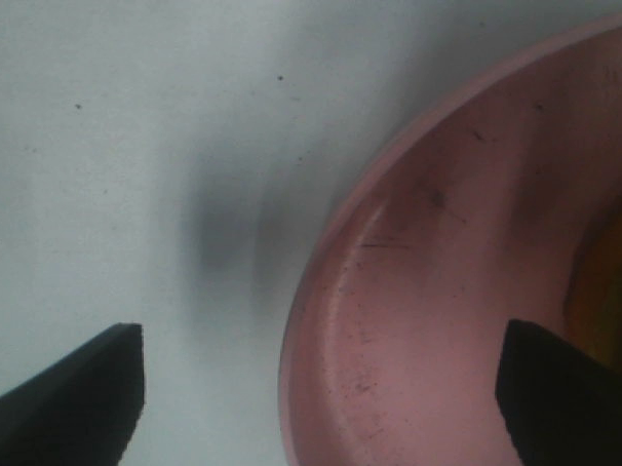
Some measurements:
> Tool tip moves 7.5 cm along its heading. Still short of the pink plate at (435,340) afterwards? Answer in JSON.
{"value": false}
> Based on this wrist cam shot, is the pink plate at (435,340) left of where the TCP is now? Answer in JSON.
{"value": false}
